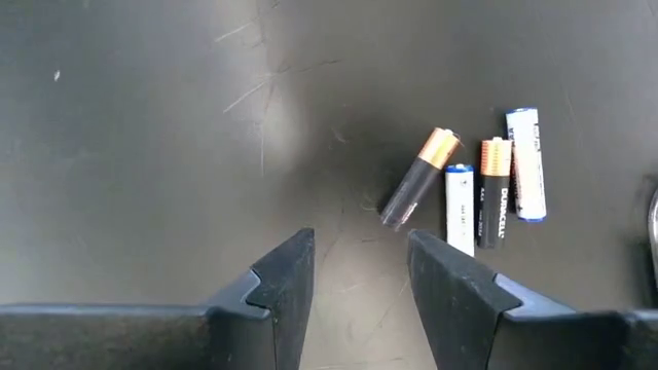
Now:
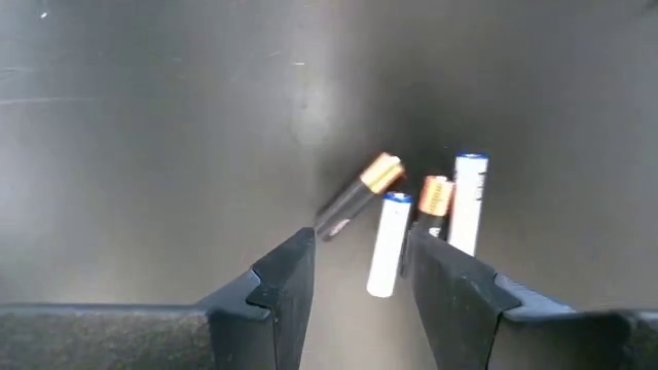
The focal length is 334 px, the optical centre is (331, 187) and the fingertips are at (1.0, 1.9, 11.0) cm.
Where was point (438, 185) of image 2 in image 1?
[496, 145]
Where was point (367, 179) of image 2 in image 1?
[426, 157]
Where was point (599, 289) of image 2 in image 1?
out of view
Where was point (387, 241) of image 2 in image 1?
[459, 212]
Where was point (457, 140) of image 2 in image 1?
[500, 99]
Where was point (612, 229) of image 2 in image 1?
out of view
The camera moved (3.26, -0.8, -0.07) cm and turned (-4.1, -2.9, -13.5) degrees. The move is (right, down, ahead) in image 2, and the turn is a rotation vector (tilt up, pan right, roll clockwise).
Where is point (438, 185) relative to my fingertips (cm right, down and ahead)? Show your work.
Match in image 1: (496, 145)
Lens distortion: small
With the camera's turn undone = (496, 145) rotated by (4.1, 2.9, 13.5) degrees = (527, 163)
Shift in x = 527 − 438 = 89 px
Pixels from centre = 527 − 331 = 196 px
Depth = (focal length × move right − pixels from centre × move ahead) ÷ shift = (334 × 3.26 − 196 × (-0.07)) ÷ 89 = (1088.84 − (-13.72)) ÷ 89 = 1102.56 ÷ 89 = 12.4 cm
Right of the camera = (x − centre x) × depth ÷ focal length = (438 − 331) × 12.4 ÷ 334 = 4.0 cm
Down from the camera = (y − centre y) × depth ÷ focal length = (185 − 187) × 12.4 ÷ 334 = -0.1 cm
Offset = (right, down, depth) − fingertips = (4.0, -0.1, 12.4) − (1.0, 1.9, 11.0) = (3.0, -2.0, 1.4) cm
Is that point where the fingertips would close? no
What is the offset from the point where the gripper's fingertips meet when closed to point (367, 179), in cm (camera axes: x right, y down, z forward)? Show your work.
Match in image 1: (426, 157)
Lens distortion: small
With the camera's turn undone = (426, 157) rotated by (4.1, 2.9, 13.5) degrees = (452, 158)
Shift in x = 452 − 367 = 85 px
Pixels from centre = 452 − 331 = 121 px
Depth = (focal length × move right − pixels from centre × move ahead) ÷ shift = (334 × 3.26 − 121 × (-0.07)) ÷ 85 = (1088.84 − (-8.47)) ÷ 85 = 1097.31 ÷ 85 = 12.9 cm
Right of the camera = (x − centre x) × depth ÷ focal length = (367 − 331) × 12.9 ÷ 334 = 1.4 cm
Down from the camera = (y − centre y) × depth ÷ focal length = (179 − 187) × 12.9 ÷ 334 = -0.3 cm
Offset = (right, down, depth) − fingertips = (1.4, -0.3, 12.9) − (1.0, 1.9, 11.0) = (0.4, -2.2, 1.9) cm
Is that point where the fingertips would close? no
